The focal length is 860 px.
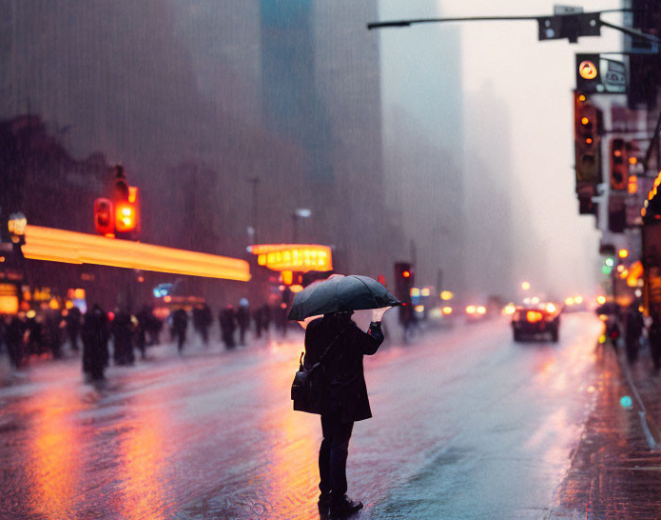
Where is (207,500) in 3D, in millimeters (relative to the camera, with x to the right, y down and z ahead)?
(-1061, 2077, 7449)

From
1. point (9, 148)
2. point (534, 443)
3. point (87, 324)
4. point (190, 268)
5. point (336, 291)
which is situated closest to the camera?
point (336, 291)

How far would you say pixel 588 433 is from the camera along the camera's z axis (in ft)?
36.5

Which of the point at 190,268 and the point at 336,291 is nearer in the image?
the point at 336,291

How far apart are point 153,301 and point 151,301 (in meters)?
0.18

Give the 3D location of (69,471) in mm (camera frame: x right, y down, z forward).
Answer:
(-2735, 2222, 9068)

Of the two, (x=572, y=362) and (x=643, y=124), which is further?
(x=643, y=124)

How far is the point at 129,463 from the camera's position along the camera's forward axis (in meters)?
9.51

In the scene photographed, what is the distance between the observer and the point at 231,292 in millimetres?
60769

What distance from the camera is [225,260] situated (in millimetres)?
49018

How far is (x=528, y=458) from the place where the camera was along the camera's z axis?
929cm

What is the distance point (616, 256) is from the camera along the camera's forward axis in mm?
44936

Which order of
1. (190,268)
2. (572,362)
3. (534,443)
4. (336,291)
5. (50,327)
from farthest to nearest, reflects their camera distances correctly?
(190,268) → (50,327) → (572,362) → (534,443) → (336,291)

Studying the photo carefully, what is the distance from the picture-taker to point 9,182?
57110 millimetres

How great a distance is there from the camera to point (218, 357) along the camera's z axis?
3150cm

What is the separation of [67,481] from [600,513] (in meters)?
5.08

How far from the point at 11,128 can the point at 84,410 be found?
5235 centimetres

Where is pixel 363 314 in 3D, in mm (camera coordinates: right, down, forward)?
(284, 468, 7372)

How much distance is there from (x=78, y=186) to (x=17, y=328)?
38.7 metres

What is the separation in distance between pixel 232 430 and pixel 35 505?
468 cm

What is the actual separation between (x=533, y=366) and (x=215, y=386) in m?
9.54

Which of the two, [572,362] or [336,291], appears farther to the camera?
[572,362]

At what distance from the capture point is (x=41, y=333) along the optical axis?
104 ft
